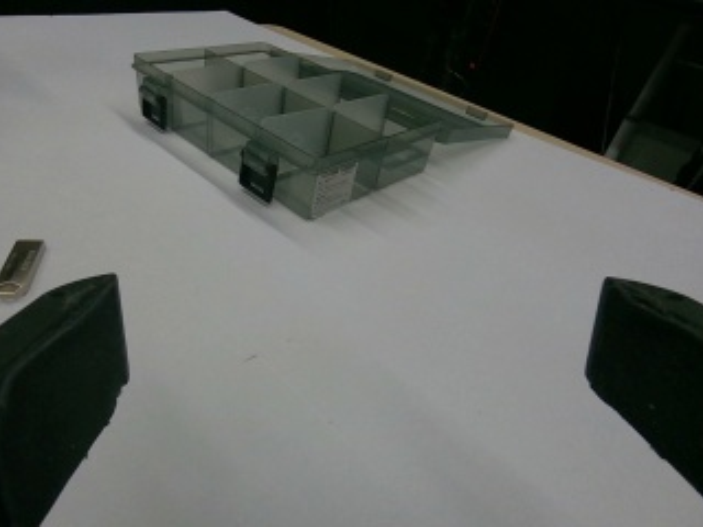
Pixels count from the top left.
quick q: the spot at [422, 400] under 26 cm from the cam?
Yes.
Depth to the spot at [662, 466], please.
19.6 cm.
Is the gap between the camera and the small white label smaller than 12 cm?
No.
